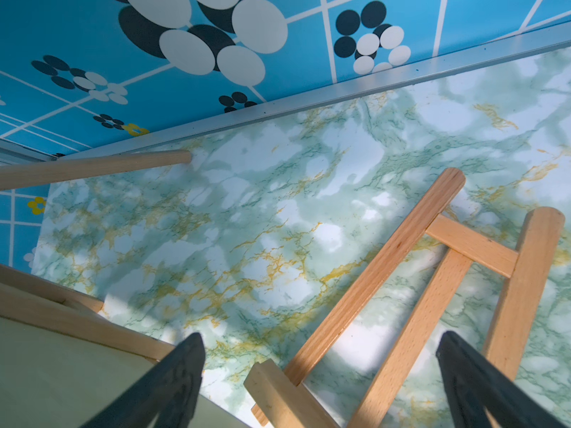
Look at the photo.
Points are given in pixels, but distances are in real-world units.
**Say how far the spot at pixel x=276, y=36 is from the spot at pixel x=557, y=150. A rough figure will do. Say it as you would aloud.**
Eleven inches.

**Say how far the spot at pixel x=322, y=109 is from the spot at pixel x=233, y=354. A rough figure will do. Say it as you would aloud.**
Eleven inches.

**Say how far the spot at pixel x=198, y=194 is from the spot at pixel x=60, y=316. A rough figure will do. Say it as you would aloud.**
Seven inches.

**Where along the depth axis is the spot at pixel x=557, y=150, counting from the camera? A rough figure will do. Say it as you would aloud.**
Seven inches.

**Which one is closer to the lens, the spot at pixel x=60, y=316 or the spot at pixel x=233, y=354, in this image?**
The spot at pixel x=60, y=316.

